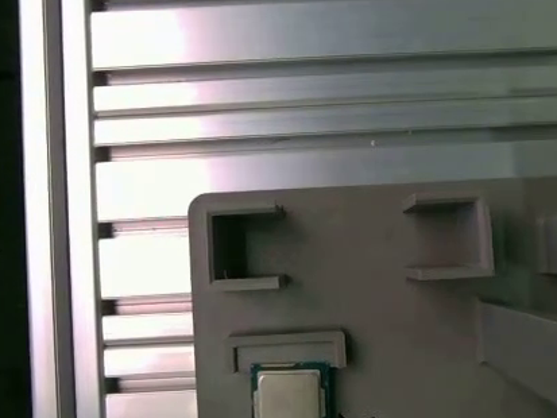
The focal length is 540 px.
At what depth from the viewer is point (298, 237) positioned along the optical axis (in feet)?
0.885

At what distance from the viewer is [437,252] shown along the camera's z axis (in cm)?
26.3

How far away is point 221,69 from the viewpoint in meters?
0.288

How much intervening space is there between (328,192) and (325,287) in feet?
0.159

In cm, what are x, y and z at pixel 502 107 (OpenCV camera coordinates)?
(11.8, -5.4, 27.4)

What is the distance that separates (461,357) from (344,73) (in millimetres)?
159

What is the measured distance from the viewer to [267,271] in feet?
0.884

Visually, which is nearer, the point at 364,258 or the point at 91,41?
the point at 364,258

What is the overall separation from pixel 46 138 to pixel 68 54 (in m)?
0.046

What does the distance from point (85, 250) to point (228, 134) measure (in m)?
0.095

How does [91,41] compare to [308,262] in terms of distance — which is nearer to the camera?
[308,262]

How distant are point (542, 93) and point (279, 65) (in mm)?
140

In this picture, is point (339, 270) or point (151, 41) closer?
point (339, 270)

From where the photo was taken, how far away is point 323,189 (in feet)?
0.890

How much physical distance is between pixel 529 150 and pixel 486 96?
1.43 inches

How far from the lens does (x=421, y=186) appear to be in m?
0.268

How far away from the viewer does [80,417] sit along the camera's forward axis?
27.7 cm

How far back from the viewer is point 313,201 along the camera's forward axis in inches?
10.66

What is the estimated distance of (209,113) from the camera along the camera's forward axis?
0.286 metres

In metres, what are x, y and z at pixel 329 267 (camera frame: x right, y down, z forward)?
(0.026, 0.030, 0.267)

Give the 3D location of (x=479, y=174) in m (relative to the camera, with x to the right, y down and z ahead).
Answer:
(0.105, -0.018, 0.270)
